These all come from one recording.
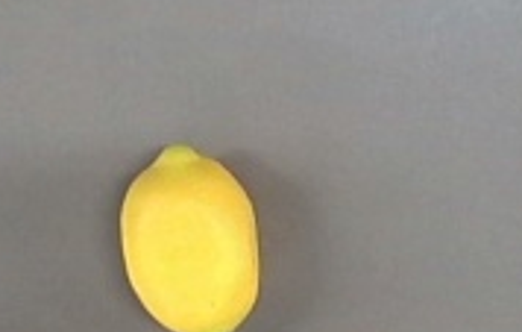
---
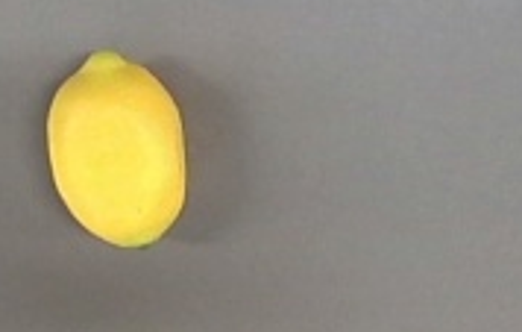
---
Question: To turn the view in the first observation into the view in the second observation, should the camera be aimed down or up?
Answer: down

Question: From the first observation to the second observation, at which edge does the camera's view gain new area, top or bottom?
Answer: bottom

